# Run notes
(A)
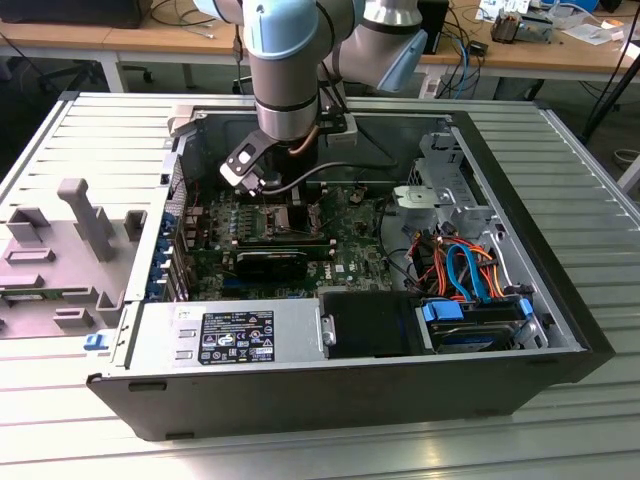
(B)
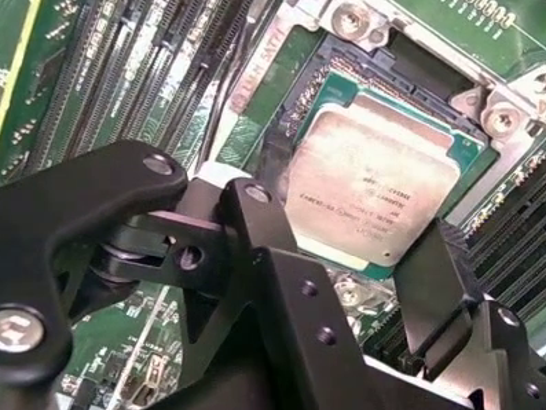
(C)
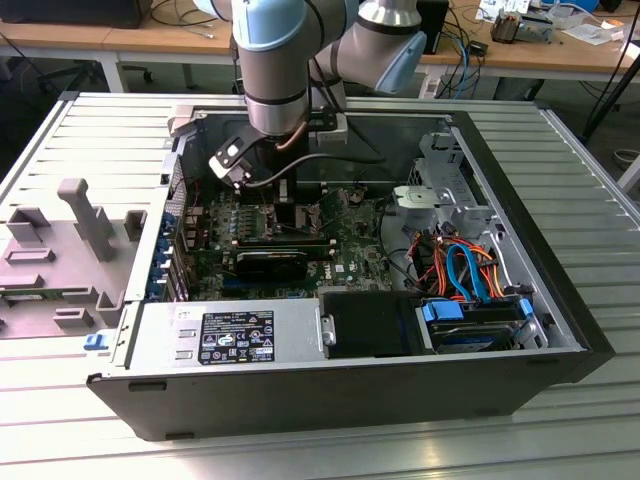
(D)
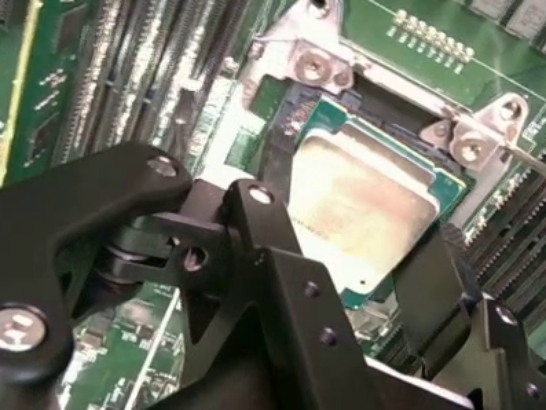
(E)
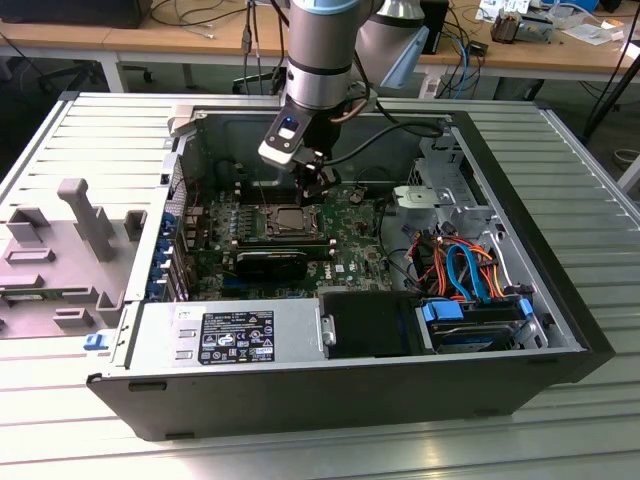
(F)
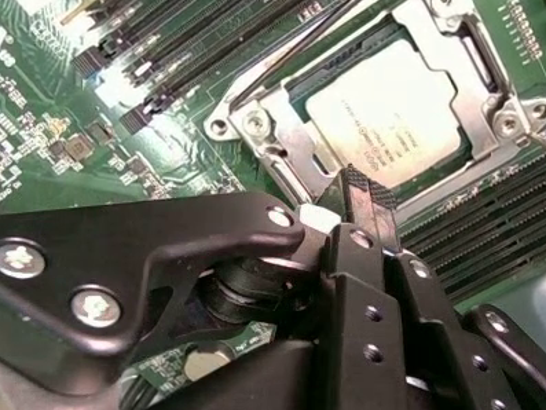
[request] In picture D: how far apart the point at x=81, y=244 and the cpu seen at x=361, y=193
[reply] 79 mm.
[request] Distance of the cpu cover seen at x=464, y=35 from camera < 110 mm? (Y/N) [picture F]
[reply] N.
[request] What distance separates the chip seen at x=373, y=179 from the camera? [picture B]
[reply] 140 mm.
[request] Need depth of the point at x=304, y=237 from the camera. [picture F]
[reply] 126 mm.
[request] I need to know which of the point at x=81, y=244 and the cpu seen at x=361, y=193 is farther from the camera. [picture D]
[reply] The cpu seen at x=361, y=193.
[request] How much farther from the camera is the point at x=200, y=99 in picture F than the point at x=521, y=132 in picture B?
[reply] 44 mm.
